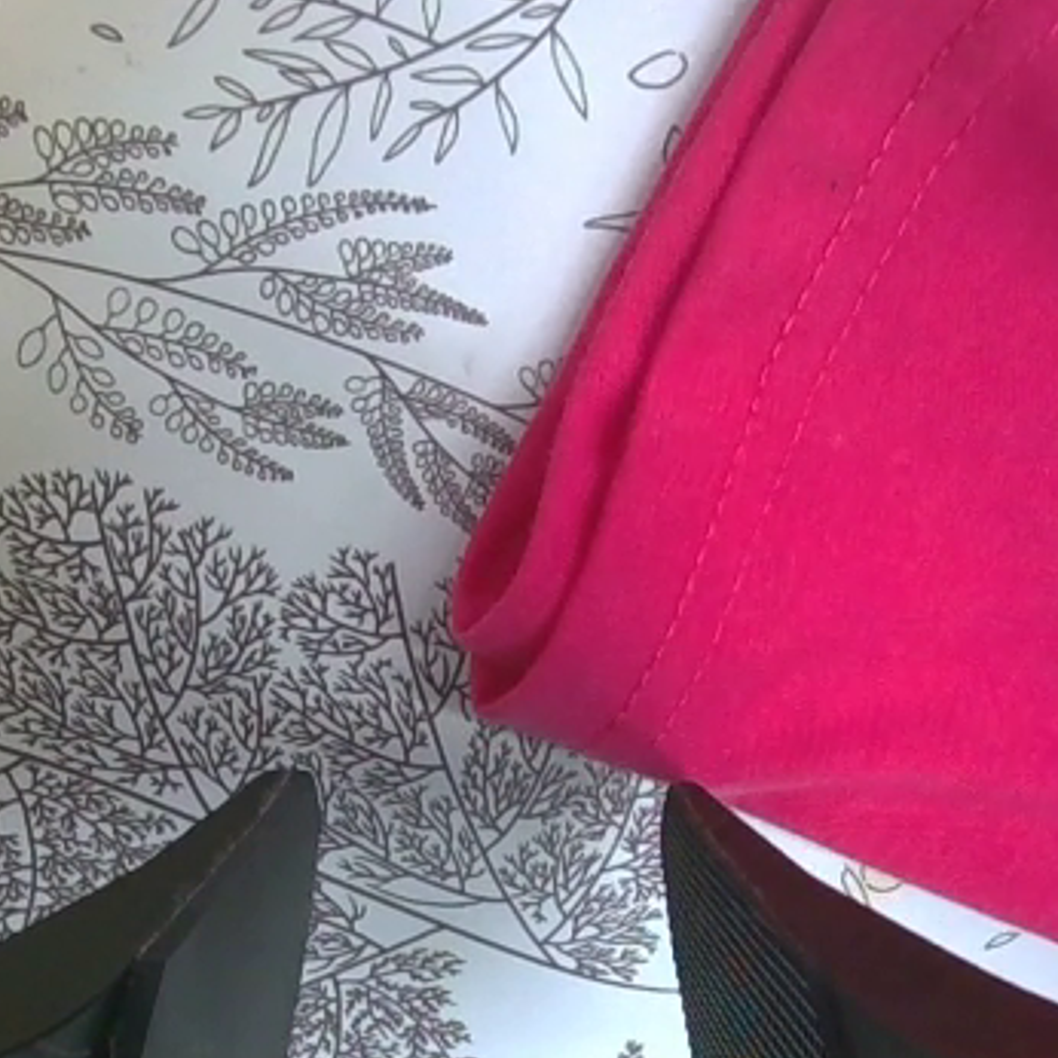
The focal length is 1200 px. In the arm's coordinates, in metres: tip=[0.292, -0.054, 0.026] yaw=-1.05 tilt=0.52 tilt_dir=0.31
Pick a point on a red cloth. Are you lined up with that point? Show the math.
Red cloth: at (992, 499)
Going straight down, the gripper lands at: (468, 761)
Gap right in the image ≈ 0.065 m
Gap up in the image ≈ 0.037 m
Image right, in the arm's axes = (cos(yaw), sin(yaw)) = (cos(-1.05), sin(-1.05)) = (0.498, -0.867)
Image up, in the arm's axes = (-sin(yaw), cos(yaw)) = (0.867, 0.498)
Move = gap right · image right + gap up · image up = 0.065 · (0.498, -0.867) + 0.037 · (0.867, 0.498) = (0.064, -0.038) m
Goal = tip + move = (0.292, -0.054) + (0.064, -0.038) = (0.356, -0.092) m
Length of the move = √(0.064² + (-0.038)²) = 0.074 m
Lined up (within 0.02 m)? 0.074 ≥ 0.02, so no
